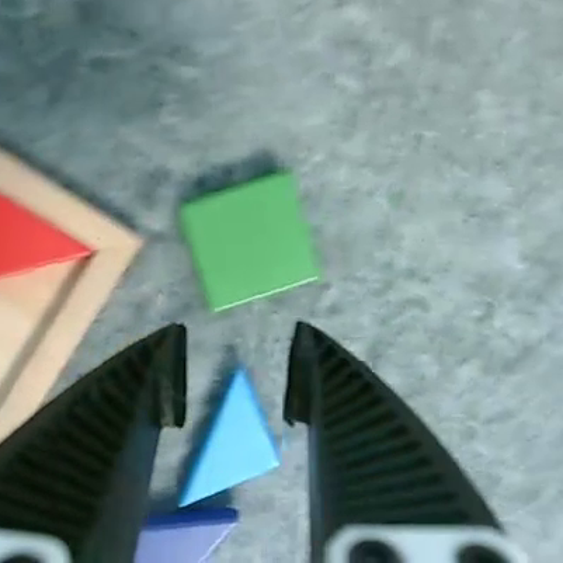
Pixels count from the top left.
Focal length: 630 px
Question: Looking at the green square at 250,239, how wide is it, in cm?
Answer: ~3.7 cm

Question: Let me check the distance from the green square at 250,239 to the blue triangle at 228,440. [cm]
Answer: ~6.2 cm

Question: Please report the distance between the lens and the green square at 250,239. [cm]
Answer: ~19.2 cm

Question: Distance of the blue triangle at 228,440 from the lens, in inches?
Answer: ~7.7 in

